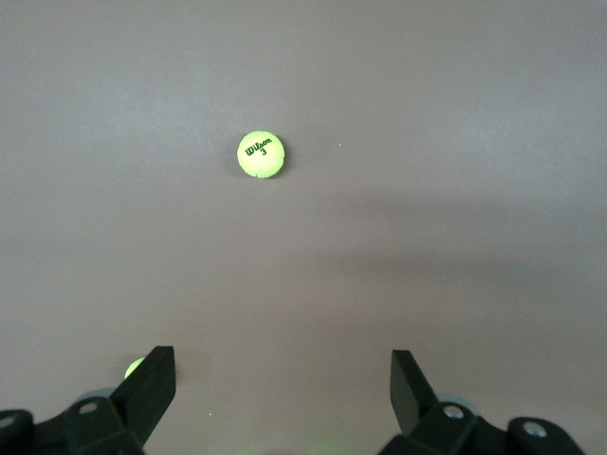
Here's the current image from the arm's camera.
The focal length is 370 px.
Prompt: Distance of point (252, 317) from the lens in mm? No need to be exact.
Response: 634 millimetres.

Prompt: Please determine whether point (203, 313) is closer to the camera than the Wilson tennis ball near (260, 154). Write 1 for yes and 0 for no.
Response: 0

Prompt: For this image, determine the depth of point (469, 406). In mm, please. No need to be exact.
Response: 676 millimetres.

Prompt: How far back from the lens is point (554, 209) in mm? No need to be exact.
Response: 611 millimetres.

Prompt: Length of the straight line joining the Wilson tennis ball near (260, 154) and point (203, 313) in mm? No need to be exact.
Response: 294 millimetres.

